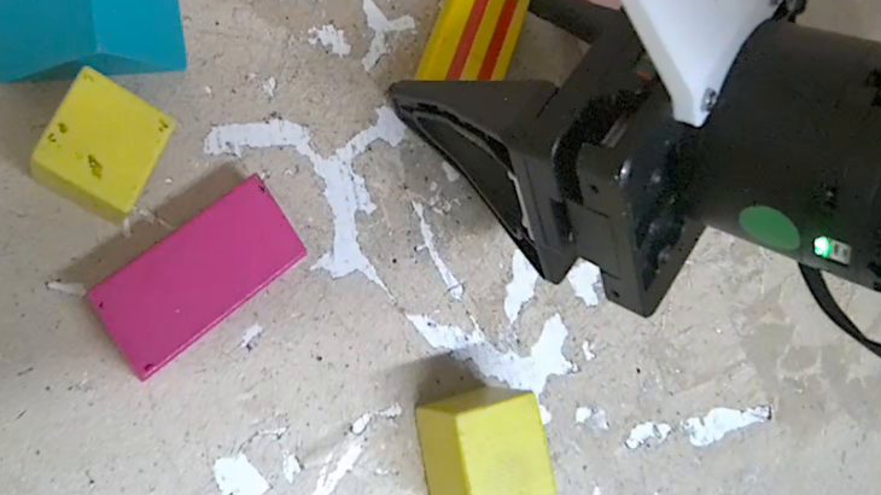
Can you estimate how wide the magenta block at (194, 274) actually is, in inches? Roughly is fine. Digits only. 1
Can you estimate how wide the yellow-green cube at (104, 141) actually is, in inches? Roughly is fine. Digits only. 1
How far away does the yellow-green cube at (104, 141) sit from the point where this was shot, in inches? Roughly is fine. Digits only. 9
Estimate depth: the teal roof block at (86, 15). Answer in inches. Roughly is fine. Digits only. 9
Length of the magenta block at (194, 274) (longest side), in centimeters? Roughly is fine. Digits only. 6
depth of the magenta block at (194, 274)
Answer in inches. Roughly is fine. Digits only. 9
